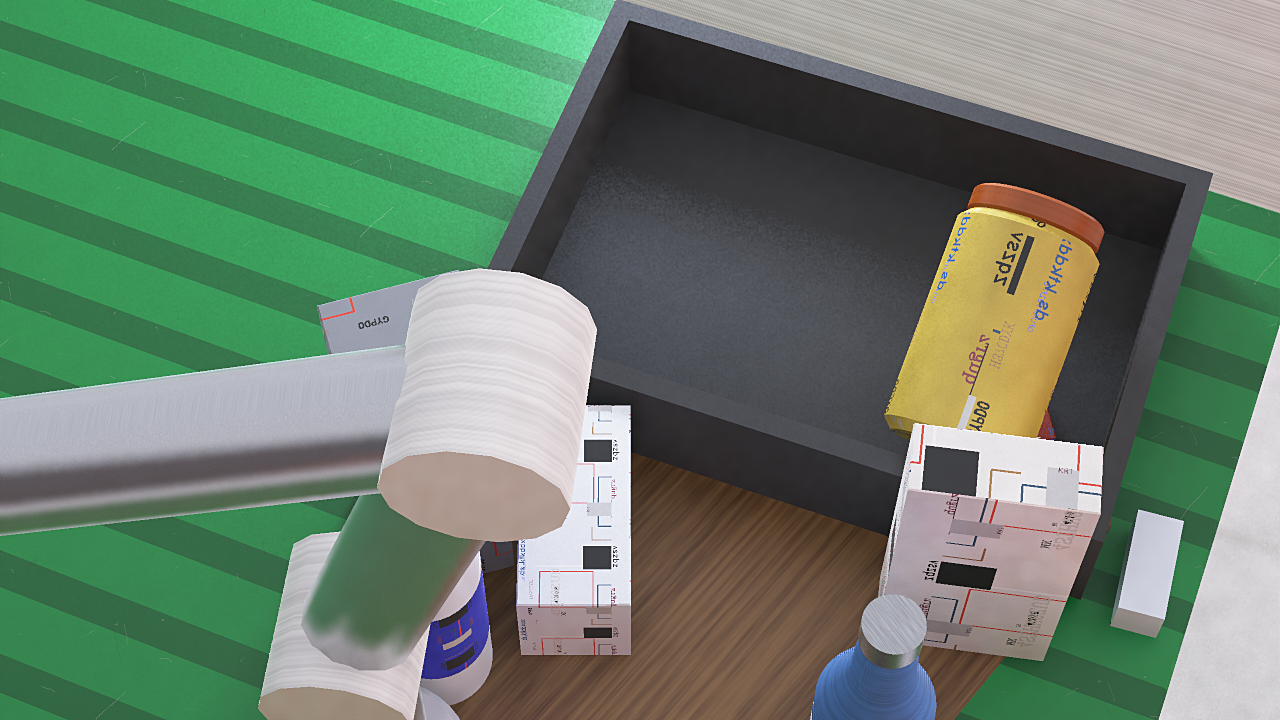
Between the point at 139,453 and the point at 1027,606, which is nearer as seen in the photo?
the point at 139,453

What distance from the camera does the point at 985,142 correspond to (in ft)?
4.622

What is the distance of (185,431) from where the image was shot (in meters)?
0.887

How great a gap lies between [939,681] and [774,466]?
0.498ft

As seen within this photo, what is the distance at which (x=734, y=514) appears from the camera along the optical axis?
1345mm

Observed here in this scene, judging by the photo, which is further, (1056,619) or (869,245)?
(869,245)

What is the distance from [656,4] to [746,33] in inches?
2.94

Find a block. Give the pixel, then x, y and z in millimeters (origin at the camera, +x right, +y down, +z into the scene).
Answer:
[1147,573], at (285, 120, 1299)

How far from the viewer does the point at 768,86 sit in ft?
4.724

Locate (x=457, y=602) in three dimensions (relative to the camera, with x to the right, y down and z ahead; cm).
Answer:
(-9.3, 12.4, 118.0)

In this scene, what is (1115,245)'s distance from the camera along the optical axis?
1437 mm

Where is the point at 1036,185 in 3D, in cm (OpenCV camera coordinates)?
(24.5, -10.8, 142.6)

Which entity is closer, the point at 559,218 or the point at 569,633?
the point at 569,633

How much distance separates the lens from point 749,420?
4.236 ft

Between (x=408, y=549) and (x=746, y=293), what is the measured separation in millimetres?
522

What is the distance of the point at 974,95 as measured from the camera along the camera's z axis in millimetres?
1738

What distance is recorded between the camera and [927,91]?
1.407 metres

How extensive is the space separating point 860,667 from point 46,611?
0.497 meters
